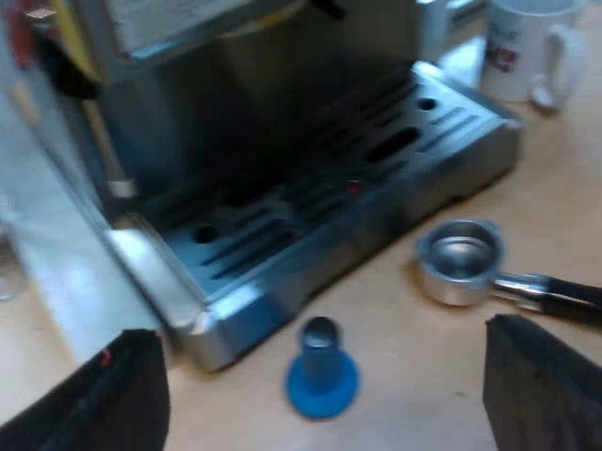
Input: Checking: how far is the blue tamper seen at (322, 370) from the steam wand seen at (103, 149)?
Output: around 207 mm
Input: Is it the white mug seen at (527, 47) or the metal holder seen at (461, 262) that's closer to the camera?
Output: the metal holder
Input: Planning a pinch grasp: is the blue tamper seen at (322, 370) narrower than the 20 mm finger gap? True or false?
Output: false
